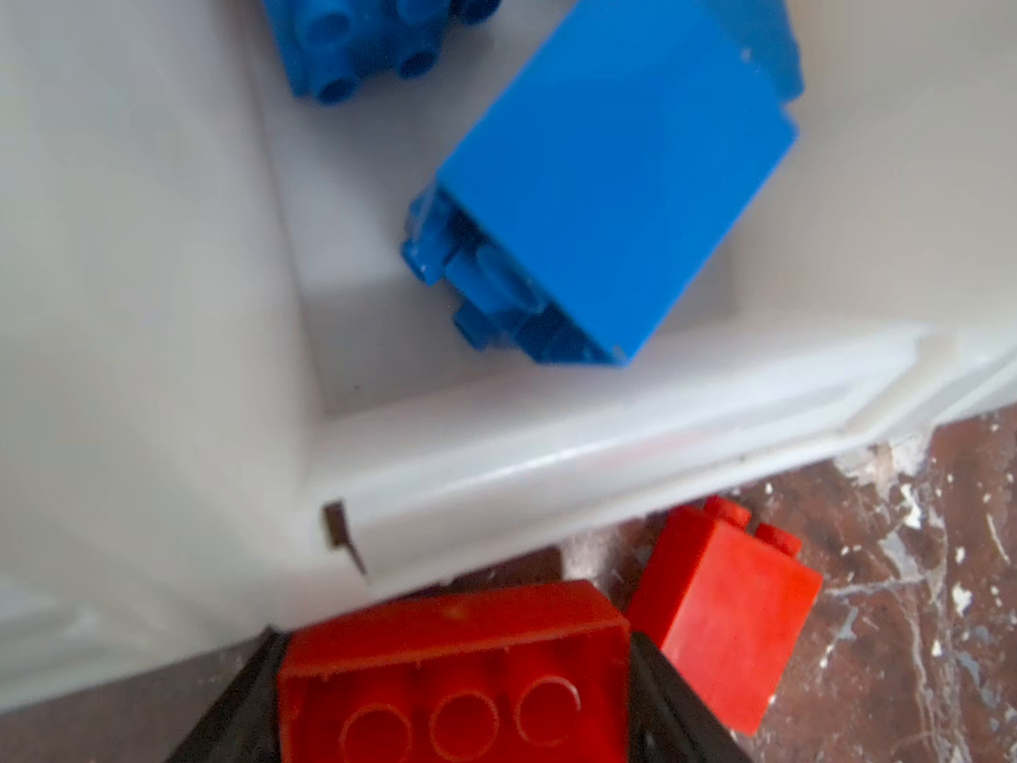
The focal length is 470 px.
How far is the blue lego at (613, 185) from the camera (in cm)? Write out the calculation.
Real size ≈ 3.1 cm
Opposite edges: (504, 94), (704, 262)
Apparent size = sqrt((704 - 504)^2 + (262 - 94)^2) = 261 px
Distance = focal length * real size / apparent size = 470 * 3.1 / 261 = 5.6 cm
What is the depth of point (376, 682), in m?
0.08
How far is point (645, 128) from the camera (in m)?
0.06
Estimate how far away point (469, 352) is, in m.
0.10
